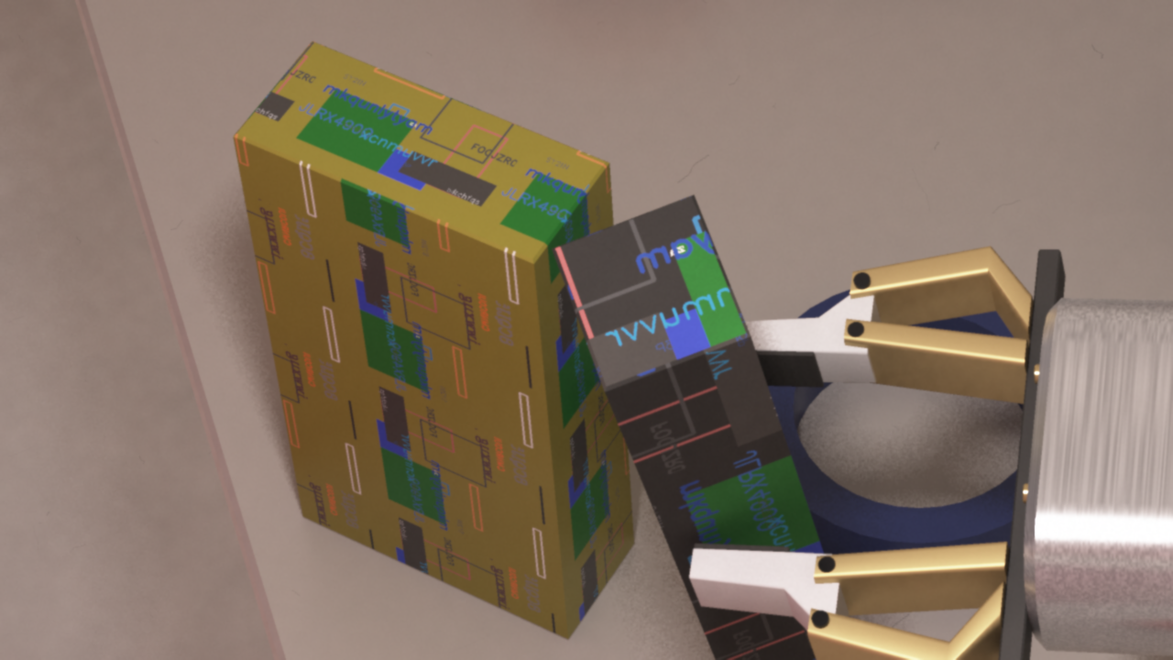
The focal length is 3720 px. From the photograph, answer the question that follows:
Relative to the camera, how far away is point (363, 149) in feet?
3.319

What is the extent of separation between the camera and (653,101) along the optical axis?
4.133 feet

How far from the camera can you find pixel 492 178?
100.3cm

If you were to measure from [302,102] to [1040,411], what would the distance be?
22.8cm

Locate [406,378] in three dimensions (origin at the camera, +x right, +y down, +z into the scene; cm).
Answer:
(-5.1, 1.4, 106.3)

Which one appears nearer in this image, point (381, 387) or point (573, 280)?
point (573, 280)

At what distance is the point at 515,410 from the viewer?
1.044 meters

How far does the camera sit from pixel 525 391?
103.4cm

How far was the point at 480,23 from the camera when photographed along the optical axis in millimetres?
1286

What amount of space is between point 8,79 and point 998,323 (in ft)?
4.512

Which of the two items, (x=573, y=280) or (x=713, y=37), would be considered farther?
(x=713, y=37)

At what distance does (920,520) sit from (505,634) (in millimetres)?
130

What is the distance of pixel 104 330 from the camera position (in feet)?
7.535

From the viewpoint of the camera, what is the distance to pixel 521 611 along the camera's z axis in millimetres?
1128

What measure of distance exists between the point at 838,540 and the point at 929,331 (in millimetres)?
170

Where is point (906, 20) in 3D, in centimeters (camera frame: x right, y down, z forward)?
(11.0, -10.6, 127.7)

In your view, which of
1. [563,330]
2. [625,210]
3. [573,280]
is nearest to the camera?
[573,280]

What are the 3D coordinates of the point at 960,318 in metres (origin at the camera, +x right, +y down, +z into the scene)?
(0.117, -0.004, 1.165)

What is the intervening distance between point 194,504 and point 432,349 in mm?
1186

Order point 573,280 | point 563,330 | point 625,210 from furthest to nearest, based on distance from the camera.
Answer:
1. point 625,210
2. point 563,330
3. point 573,280

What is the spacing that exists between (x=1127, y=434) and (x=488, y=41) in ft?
1.364

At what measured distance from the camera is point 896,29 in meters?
1.275
